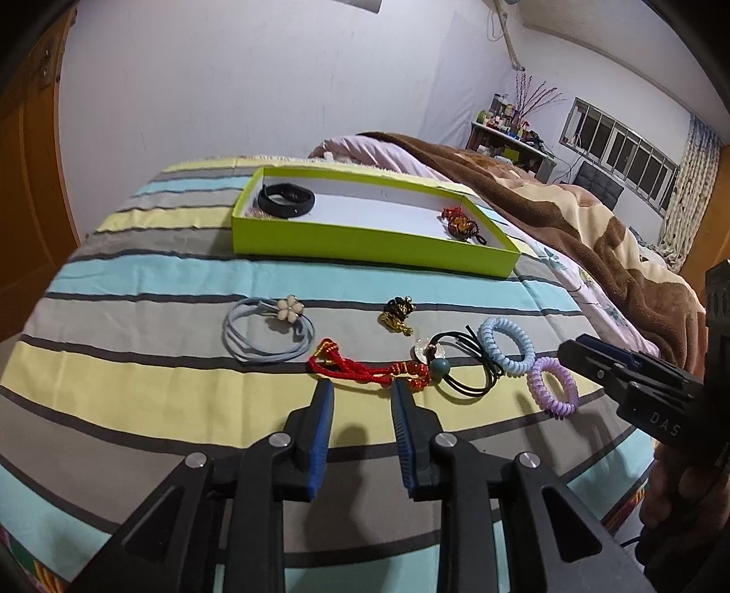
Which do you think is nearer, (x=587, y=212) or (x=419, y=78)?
(x=587, y=212)

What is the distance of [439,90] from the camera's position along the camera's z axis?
4.706 feet

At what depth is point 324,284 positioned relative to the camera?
0.207 meters

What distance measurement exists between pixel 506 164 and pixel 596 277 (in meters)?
1.035

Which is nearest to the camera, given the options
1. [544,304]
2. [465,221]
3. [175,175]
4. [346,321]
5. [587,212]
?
[346,321]

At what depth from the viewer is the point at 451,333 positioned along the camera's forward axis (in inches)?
7.29

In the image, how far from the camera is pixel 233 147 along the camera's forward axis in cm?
101.1

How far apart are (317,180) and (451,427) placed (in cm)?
30.3

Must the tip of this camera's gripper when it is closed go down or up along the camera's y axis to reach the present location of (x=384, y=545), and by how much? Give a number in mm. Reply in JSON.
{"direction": "down", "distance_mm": 66}

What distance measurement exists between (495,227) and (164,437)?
14.18 inches

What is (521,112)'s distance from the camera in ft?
5.780

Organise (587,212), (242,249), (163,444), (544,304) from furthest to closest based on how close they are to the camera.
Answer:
(587,212), (544,304), (242,249), (163,444)

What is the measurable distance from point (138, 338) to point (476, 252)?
28.1cm

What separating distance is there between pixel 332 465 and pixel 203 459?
0.230ft

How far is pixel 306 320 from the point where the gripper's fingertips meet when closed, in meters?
0.067

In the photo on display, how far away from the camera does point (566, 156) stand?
1.679 meters

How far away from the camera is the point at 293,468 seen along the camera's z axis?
0.069m

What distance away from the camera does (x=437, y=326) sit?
0.655 feet

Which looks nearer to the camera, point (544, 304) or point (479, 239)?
point (544, 304)

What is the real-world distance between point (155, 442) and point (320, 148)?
804 millimetres

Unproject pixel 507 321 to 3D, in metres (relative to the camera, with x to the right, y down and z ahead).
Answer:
(0.123, 0.007, 0.213)

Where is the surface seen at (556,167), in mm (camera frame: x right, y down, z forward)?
(1746, -1306, 1790)

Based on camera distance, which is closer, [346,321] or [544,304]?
[346,321]

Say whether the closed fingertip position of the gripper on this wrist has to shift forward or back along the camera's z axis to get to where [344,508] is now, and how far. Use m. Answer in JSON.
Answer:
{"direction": "back", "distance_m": 0.028}

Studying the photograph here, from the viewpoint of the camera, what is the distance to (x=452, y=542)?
0.135 feet

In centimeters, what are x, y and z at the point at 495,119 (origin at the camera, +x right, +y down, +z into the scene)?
(118.3, -170.8, 182.1)

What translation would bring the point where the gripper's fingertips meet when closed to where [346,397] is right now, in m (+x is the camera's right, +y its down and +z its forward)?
(-0.008, 0.010, 0.016)
